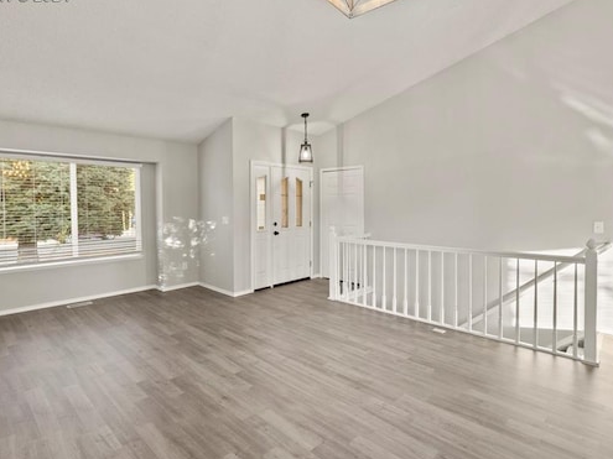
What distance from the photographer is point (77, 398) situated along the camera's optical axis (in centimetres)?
265

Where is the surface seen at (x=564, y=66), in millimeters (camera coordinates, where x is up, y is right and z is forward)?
(1859, 2930, 3934)

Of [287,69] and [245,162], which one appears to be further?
[245,162]

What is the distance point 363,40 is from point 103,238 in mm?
4641

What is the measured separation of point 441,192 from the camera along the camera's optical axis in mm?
5055

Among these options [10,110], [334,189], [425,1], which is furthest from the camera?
[334,189]

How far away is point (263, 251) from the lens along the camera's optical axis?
19.1 feet

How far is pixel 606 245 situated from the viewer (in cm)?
365

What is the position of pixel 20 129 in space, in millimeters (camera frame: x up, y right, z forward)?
(1264, -3588, 4527)

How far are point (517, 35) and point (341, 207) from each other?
3497mm

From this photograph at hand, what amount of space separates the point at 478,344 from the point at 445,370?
2.40ft

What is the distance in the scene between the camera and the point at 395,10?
3.51 meters

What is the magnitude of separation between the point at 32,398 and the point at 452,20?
5.19 meters

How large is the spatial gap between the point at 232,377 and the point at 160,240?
3.63m

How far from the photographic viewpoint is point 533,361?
3031 mm

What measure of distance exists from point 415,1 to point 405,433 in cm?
372

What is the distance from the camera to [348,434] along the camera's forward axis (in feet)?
7.05

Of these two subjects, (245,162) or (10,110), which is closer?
(10,110)

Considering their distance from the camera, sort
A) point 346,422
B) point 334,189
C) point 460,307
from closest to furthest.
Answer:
point 346,422, point 460,307, point 334,189

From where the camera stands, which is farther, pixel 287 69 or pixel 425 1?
pixel 287 69

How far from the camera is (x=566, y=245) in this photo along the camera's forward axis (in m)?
4.05

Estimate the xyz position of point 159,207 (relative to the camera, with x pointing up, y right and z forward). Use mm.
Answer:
(370, -2406, 5873)

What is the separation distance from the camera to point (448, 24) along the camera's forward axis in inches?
153
